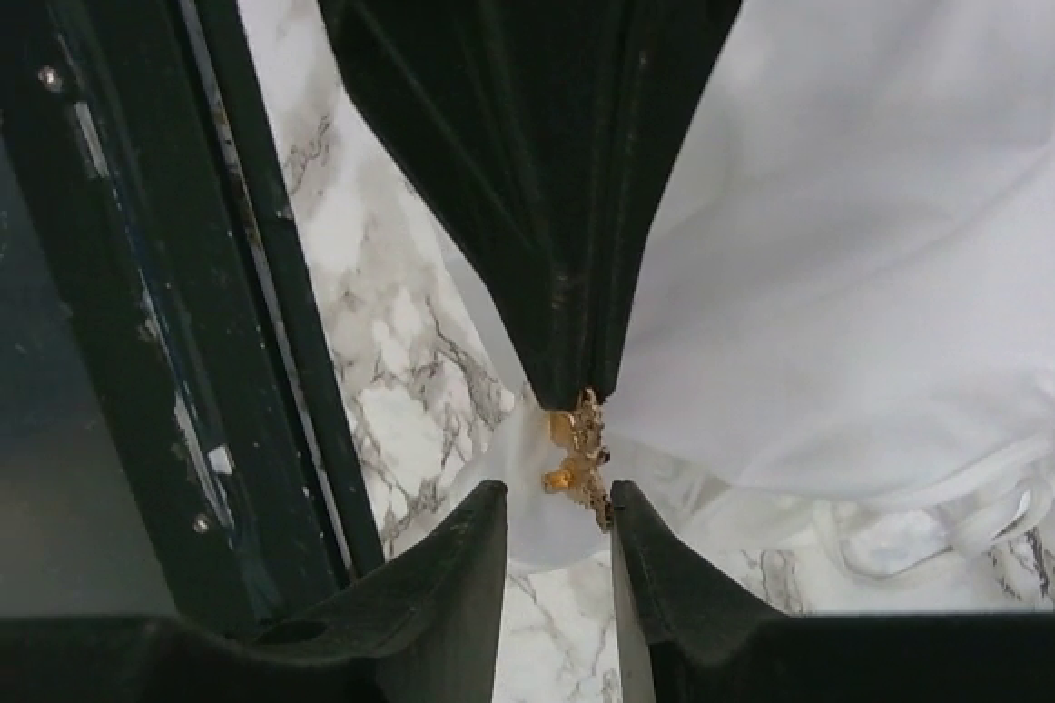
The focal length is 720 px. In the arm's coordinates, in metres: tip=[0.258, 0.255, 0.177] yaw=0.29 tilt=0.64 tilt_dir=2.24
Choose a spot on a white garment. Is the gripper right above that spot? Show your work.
White garment: pixel (885, 258)
Going straight down, the gripper lands at: (572, 477)
Offset right in the image ≈ 0.078 m
Offset up in the image ≈ 0.036 m
Image right, in the arm's axes = (cos(yaw), sin(yaw)) = (cos(0.29), sin(0.29)) = (0.958, 0.286)
Image up, in the arm's axes = (-sin(yaw), cos(yaw)) = (-0.286, 0.958)
Move = offset right * image right + offset up * image up = 0.078 * (0.958, 0.286) + 0.036 * (-0.286, 0.958) = (0.064, 0.057) m
Target = tip + move = (0.258, 0.255) + (0.064, 0.057) = (0.322, 0.312) m
Length of the move = sqrt(0.064^2 + 0.057^2) = 0.086 m
Lined up (within 0.02 m)? 0.086 >= 0.02, so no
